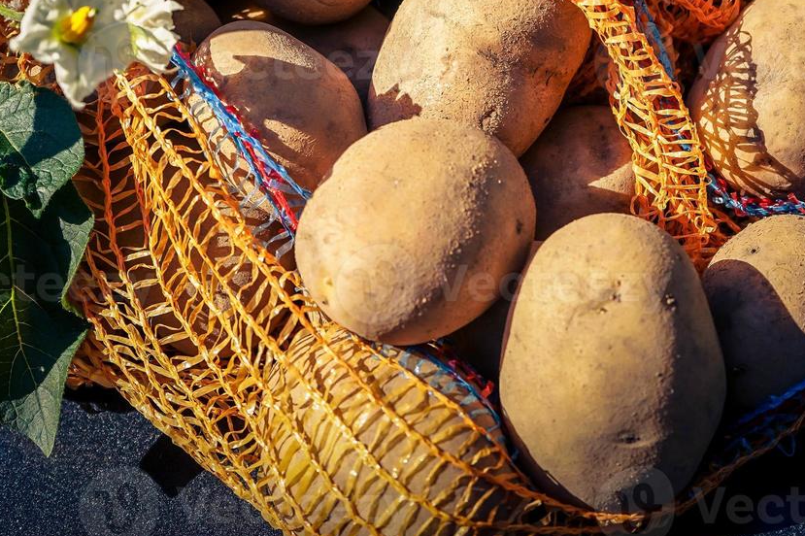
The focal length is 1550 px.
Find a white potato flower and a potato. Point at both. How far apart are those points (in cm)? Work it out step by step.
White potato flower: pixel (94, 30), depth ≈ 41.8 cm
Potato: pixel (611, 364), depth ≈ 43.6 cm
Gap across the image ≈ 17.0 cm
Depth gap = 43.6 − 41.8 = 1.8 cm
Total distance = √(gap across the image² + depth gap²) = √(17.0² + 1.8²) = 17.1 cm
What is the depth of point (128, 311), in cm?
48.9
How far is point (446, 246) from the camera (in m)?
0.45
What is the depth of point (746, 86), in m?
0.50
